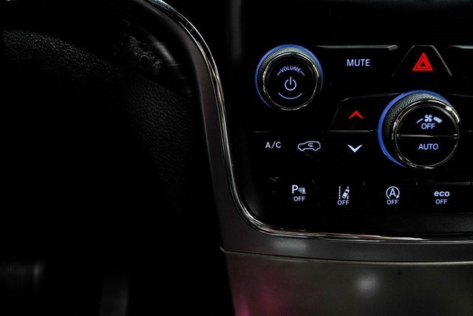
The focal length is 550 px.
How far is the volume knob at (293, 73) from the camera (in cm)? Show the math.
Edge pixels: (255, 76), (322, 76)
Actual span ≈ 3.9 cm
Apparent span = 322 - 255 = 67 px
Distance from the camera = focal length * actual span / apparent span = 550 * 3.9 / 67 = 32.0 cm
